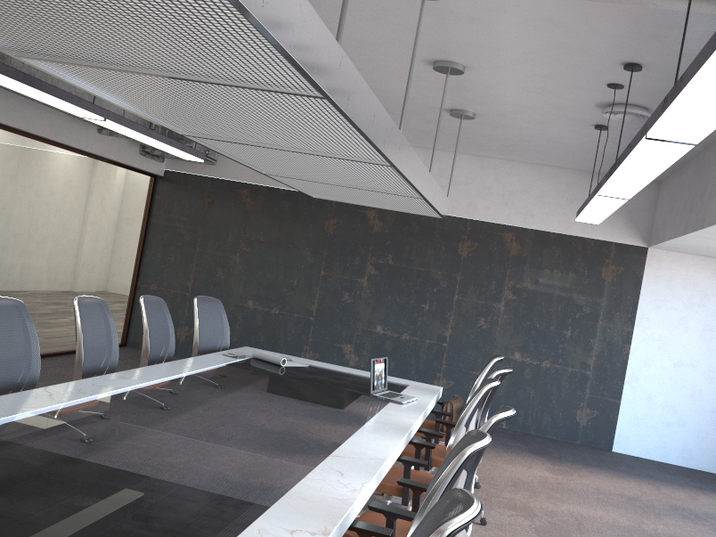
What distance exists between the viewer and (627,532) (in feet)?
20.6

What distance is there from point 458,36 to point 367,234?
5229 millimetres

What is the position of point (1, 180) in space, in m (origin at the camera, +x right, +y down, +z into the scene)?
(-3.57, -0.88, 7.85)

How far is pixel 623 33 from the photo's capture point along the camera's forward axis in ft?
15.5

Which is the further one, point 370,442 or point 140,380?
point 140,380

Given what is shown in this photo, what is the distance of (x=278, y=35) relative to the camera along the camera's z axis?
224 cm

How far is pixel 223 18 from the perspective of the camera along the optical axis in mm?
2182

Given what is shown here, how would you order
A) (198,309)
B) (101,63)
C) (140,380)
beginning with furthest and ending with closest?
(198,309), (140,380), (101,63)

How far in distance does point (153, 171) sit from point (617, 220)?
6106 millimetres

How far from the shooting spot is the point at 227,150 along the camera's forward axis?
5384 millimetres

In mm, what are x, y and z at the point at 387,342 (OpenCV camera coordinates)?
(389, 964, 10323)

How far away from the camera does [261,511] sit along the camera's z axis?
9.57ft

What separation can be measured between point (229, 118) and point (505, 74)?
288 centimetres

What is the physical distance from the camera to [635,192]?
16.2 feet

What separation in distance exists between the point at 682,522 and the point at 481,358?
357 centimetres

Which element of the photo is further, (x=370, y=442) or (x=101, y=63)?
(x=370, y=442)

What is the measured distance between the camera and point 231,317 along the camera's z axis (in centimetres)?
1075

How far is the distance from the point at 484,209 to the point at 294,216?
252 centimetres

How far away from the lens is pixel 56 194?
8.81 meters

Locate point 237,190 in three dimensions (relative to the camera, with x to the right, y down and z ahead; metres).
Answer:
(-1.65, -1.07, 10.79)

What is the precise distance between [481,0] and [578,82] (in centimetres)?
166

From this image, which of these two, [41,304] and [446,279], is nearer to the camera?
[41,304]

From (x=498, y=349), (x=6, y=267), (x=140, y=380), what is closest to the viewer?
(x=140, y=380)
